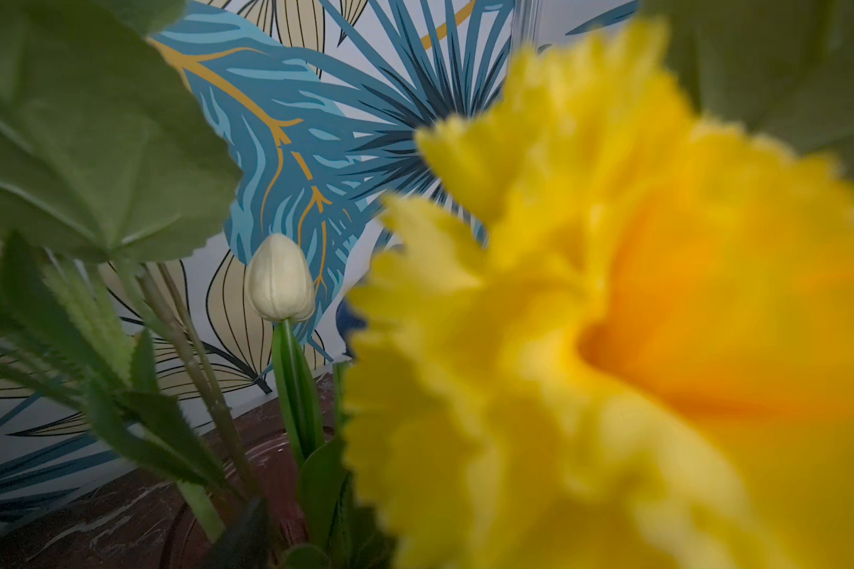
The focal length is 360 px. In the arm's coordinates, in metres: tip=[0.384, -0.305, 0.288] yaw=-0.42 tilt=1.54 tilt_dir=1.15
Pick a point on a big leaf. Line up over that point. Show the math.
Big leaf: at (779, 59)
Spot straight below the gripper: (384, 507)
Error right in the image ≈ 0.074 m
Error up in the image ≈ 0.018 m
Image right, in the arm's axes = (cos(yaw), sin(yaw)) = (cos(-0.42), sin(-0.42)) = (0.913, -0.408)
Image up, in the arm's axes = (-sin(yaw), cos(yaw)) = (0.408, 0.913)
Move = error right × image right + error up × image up = 0.074 × (0.913, -0.408) + 0.018 × (0.408, 0.913) = (0.075, -0.014) m
New position = tip + move = (0.384, -0.305) + (0.075, -0.014) = (0.459, -0.319) m
Distance to move = √(0.075² + (-0.014)²) = 0.076 m
Lined up already (within 0.02 m)? 0.076 ≥ 0.02, so no
